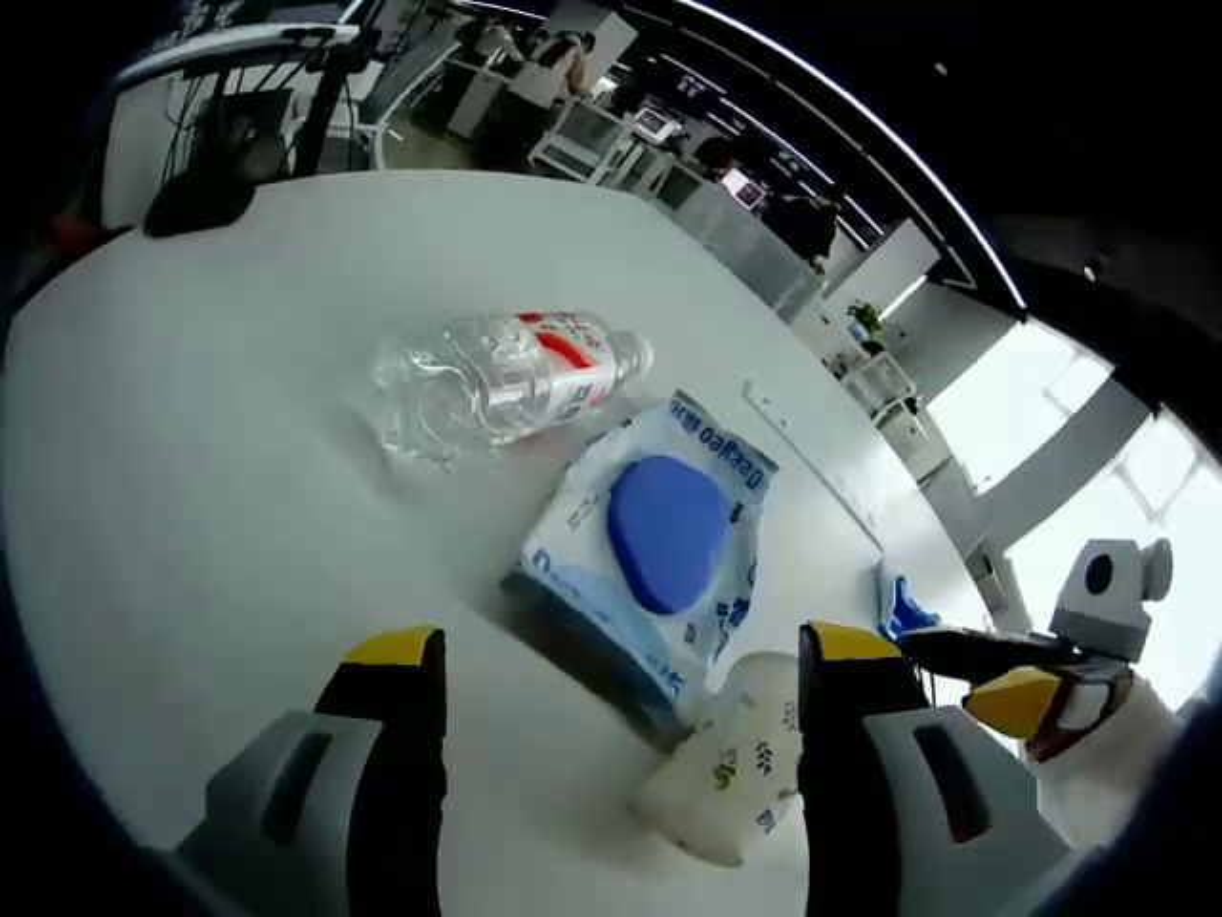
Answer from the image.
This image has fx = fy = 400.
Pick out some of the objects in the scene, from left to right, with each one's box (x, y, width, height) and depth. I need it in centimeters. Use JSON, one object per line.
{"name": "clear plastic bottle", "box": [372, 313, 281, 151], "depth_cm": 14.3}
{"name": "blue wet wipes pack", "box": [510, 392, 267, 338], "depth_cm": 19.8}
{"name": "computer monitor", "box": [636, 109, 42, 34], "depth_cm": 245.1}
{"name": "computer monitor", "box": [722, 168, 44, 42], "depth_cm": 263.6}
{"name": "white plastic strip", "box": [743, 380, 143, 174], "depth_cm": 44.2}
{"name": "green potted plant", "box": [848, 300, 34, 38], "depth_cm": 297.2}

